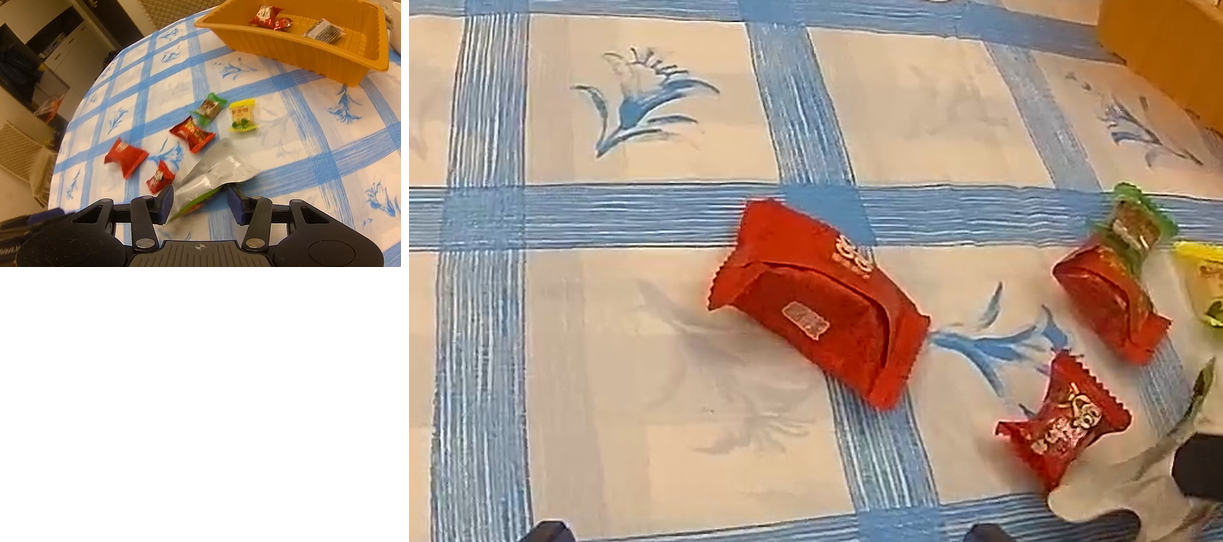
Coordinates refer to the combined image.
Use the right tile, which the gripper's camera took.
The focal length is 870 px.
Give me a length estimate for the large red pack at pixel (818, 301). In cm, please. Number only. 6.5
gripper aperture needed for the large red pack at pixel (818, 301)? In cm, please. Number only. 3.5
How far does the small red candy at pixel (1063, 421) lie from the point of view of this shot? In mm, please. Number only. 245
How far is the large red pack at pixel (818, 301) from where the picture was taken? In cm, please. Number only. 24.5
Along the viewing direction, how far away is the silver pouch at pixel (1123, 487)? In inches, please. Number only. 9.5
